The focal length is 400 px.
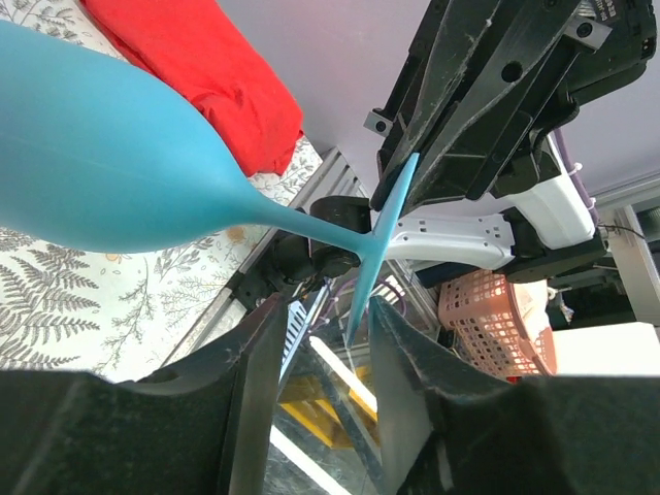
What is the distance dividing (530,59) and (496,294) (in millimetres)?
711

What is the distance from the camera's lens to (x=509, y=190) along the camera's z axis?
321mm

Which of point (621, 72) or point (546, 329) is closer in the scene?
point (621, 72)

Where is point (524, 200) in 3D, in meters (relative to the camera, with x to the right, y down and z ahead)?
(0.188, -0.051, 0.391)

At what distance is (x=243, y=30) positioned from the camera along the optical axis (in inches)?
27.22

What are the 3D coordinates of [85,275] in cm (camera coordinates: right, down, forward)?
(-22.3, 2.1, 35.8)

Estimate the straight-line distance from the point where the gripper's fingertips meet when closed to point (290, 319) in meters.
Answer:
0.40

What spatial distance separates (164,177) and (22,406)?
0.09 m

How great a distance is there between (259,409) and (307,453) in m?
0.45

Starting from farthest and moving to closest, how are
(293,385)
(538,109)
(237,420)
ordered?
(293,385), (538,109), (237,420)

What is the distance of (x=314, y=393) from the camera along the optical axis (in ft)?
1.74

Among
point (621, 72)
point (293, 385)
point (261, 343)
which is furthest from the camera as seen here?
point (293, 385)

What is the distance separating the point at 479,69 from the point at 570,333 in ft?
15.39

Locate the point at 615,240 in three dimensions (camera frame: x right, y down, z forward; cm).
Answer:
(65.0, -2.8, 91.0)

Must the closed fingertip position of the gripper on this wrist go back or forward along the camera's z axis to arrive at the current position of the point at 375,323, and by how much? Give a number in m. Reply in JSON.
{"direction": "back", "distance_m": 0.029}

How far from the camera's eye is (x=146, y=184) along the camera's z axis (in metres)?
0.11

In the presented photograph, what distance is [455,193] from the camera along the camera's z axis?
207 mm

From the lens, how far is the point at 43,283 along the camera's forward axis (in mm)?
331

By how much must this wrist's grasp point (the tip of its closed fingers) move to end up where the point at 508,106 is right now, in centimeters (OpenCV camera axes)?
(8.7, -8.8, 3.9)

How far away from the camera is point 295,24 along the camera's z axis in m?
0.66

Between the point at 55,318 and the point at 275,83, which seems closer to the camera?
the point at 55,318

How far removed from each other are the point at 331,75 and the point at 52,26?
41.4 cm

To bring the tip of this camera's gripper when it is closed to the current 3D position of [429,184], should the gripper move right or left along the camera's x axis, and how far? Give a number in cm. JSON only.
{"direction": "right", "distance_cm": 5.1}

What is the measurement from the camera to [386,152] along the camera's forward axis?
21.5 cm

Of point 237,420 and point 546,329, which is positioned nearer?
point 237,420

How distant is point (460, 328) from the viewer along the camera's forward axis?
0.87 meters

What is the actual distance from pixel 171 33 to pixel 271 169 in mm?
213
